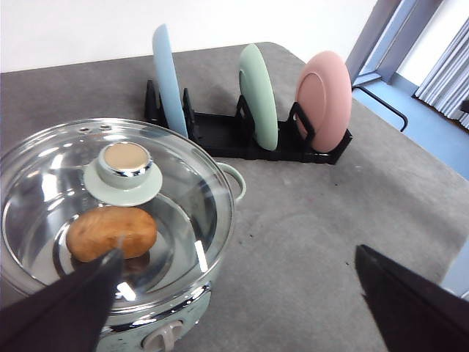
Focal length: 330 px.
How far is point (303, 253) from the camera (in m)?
0.54
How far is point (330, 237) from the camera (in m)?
0.58
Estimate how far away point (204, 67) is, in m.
0.89
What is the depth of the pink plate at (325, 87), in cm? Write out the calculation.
Actual size ~ 19.3 cm
Edge pixels: (323, 51), (323, 152)
Size in pixels = 152 - 51 = 101 px
Distance = focal length * actual size / size in pixels = 330 * 19.3 / 101 = 63.1 cm
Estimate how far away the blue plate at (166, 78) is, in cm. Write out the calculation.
Actual size ~ 2.8 cm
Edge pixels: (158, 84), (177, 80)
Size in pixels = sqrt((177 - 158)**2 + (84 - 80)**2) = 19 px
Distance = focal length * actual size / size in pixels = 330 * 2.8 / 19 = 48.6 cm
